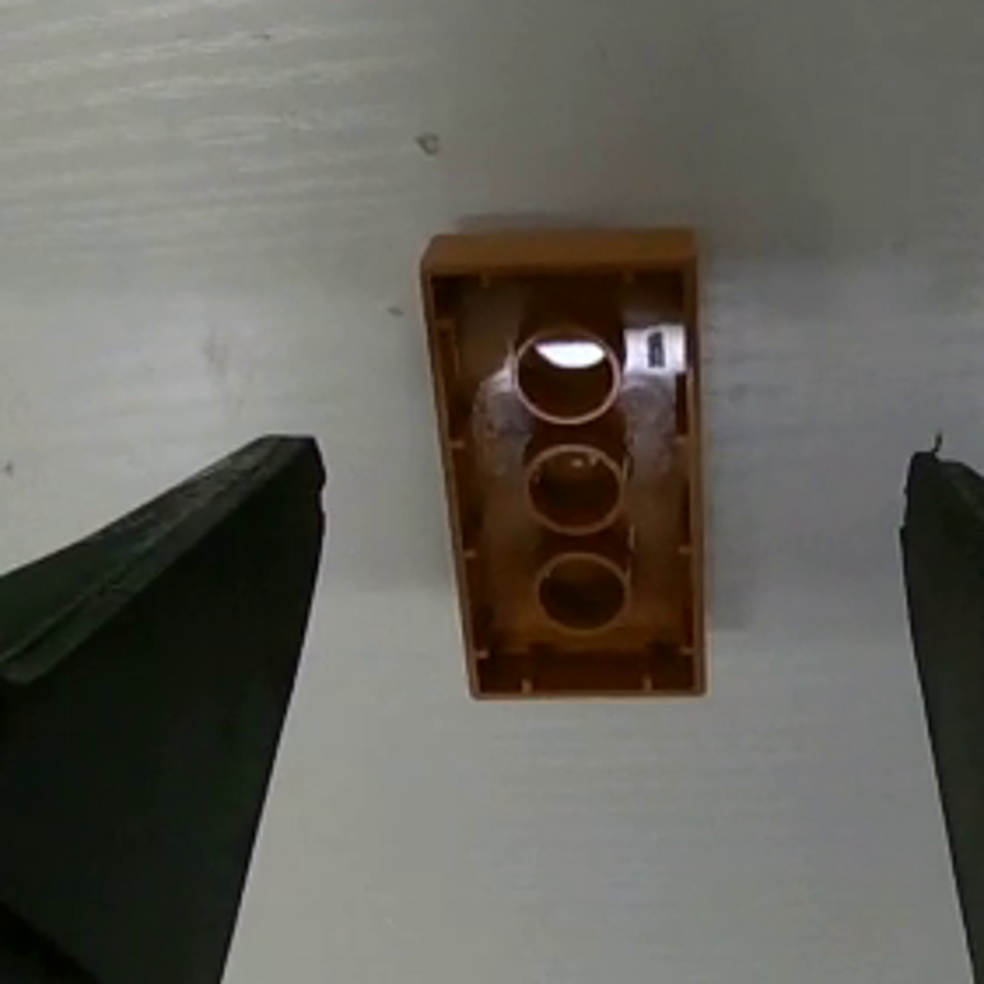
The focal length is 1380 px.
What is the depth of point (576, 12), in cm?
15.6
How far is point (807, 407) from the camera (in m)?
0.178
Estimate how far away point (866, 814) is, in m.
0.208
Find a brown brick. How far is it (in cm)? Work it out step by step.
Pixel: (565, 463)
Endpoints: (445, 466), (697, 461)
Span in pixels = sqrt((697 - 445)^2 + (466 - 461)^2) = 252 px
Physical span ≈ 3.1 cm
Distance from the camera = focal length * physical span / span in pixels = 1380 * 3.1 / 252 = 17.0 cm
